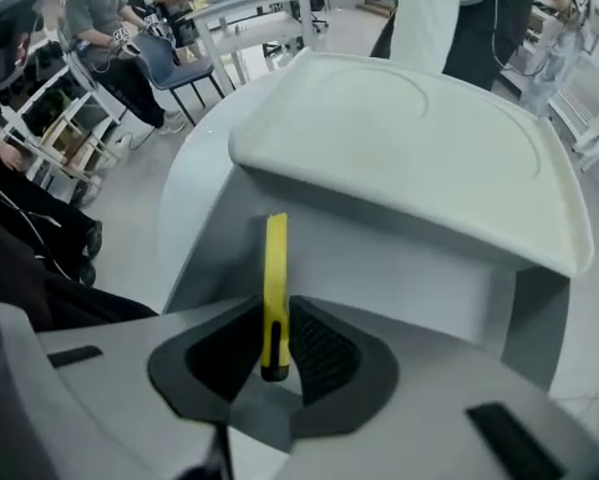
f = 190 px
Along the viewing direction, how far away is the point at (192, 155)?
19.2 centimetres
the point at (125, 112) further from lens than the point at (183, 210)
yes
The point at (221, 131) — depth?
20.2 centimetres
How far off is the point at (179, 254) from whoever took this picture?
15.8 centimetres
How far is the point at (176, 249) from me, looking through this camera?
15.9 centimetres
